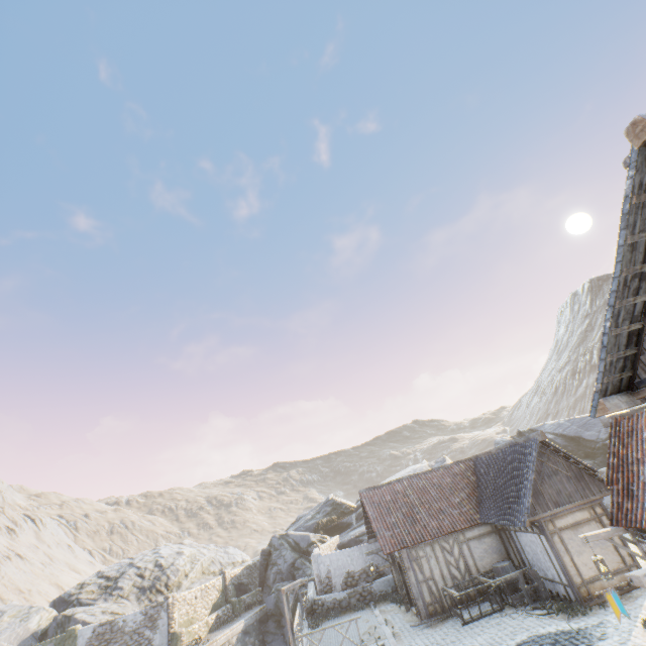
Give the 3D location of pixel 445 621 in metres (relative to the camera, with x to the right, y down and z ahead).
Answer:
(5.54, 13.48, 14.59)

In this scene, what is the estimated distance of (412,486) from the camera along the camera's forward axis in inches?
786

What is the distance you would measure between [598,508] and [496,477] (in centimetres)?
419

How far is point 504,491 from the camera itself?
51.9 ft

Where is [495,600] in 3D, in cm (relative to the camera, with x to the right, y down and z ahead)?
(768, 1236, 1441)

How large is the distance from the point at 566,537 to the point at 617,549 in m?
1.92

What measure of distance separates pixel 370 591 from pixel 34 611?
88.1 feet

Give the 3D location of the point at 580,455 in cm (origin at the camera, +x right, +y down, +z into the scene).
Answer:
(2221, 1143, 2781)

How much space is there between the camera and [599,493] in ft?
46.5

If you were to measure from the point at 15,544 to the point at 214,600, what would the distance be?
2262 inches

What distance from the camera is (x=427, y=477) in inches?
801

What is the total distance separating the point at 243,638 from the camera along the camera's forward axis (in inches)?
932

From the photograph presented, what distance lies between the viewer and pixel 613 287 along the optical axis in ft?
16.5

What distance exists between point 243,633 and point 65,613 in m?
14.0

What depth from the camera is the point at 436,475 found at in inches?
803

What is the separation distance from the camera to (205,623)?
24172 mm

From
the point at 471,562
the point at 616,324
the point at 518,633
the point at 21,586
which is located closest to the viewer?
the point at 616,324

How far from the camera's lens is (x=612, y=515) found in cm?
1023

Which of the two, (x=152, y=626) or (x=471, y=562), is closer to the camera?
(x=471, y=562)

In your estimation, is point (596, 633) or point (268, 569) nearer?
point (596, 633)

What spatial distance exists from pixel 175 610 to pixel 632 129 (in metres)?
33.4

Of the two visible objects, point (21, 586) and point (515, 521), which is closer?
point (515, 521)

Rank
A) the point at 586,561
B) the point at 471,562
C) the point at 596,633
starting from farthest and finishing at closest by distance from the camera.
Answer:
1. the point at 471,562
2. the point at 586,561
3. the point at 596,633
